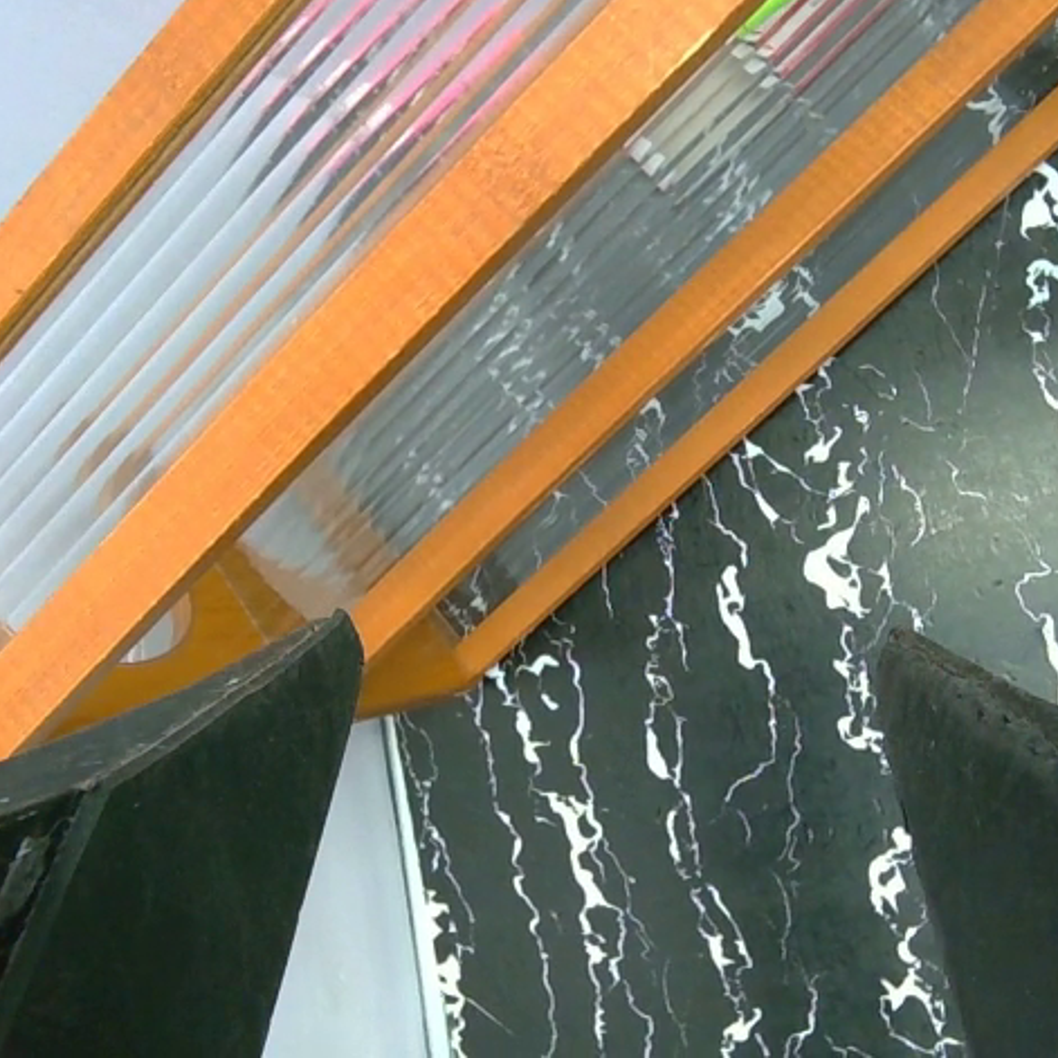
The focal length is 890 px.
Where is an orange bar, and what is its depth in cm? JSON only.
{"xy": [650, 37], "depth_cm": 16.9}
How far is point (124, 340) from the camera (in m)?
0.216
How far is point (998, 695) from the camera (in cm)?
10.6
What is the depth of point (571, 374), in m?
0.316
